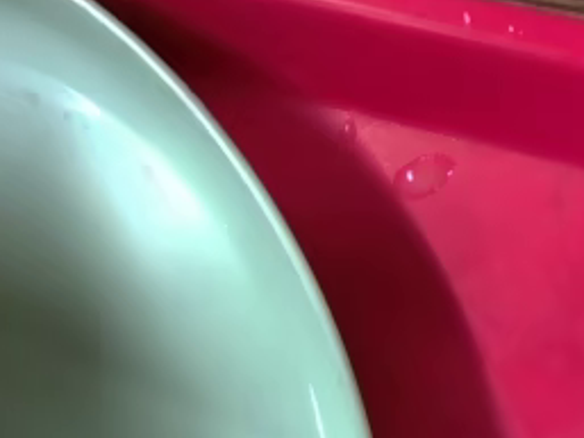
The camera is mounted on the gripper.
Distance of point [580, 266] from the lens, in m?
The camera is separated from point [580, 266] by 0.096 m.
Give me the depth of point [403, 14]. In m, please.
Point [403, 14] is at a depth of 0.089 m.
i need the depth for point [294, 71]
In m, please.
Point [294, 71] sits 0.107 m from the camera.
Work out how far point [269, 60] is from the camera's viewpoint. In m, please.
Point [269, 60] lies at roughly 0.107 m from the camera.
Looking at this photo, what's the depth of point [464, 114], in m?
Looking through the camera, point [464, 114] is about 0.098 m away.
